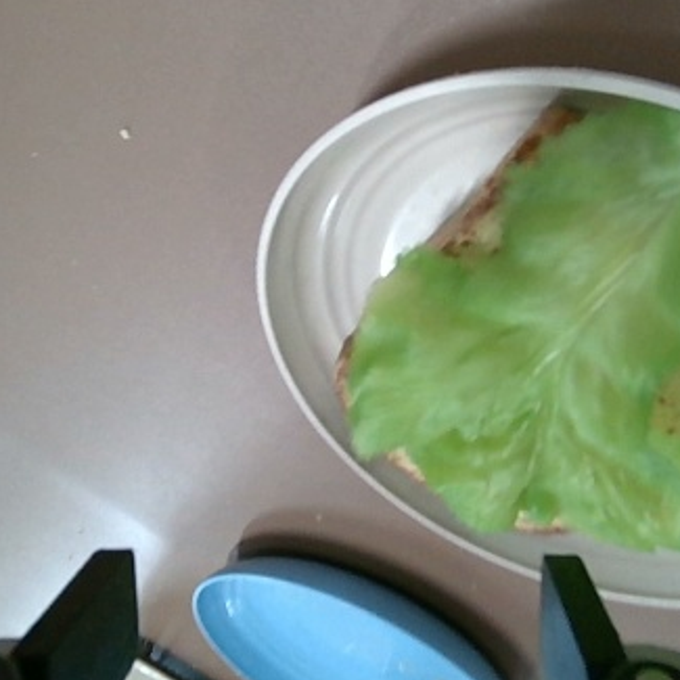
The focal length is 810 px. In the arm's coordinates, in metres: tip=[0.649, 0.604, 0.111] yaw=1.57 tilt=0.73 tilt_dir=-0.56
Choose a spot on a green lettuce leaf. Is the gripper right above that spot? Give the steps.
Green lettuce leaf: pixel (511, 367)
Where the gripper would land: (435, 413)
Error right in the picture ≈ 0.015 m
Error up in the picture ≈ 0.013 m
Picture right, in the arm's axes = (cos(yaw), sin(yaw)) = (cos(1.57), sin(1.57)) = (0.001, 1.000)
Picture up, in the arm's axes = (-sin(yaw), cos(yaw)) = (-1.000, 0.001)
Move = error right * picture right + error up * picture up = 0.015 * (0.001, 1.000) + 0.013 * (-1.000, 0.001) = (-0.013, 0.015) m
Target = tip + move = (0.649, 0.604) + (-0.013, 0.015) = (0.636, 0.619) m
Length of the move = sqrt((-0.013)^2 + 0.015^2) = 0.01985 m
Lined up (within 0.02 m)? 0.01985 < 0.02, so yes
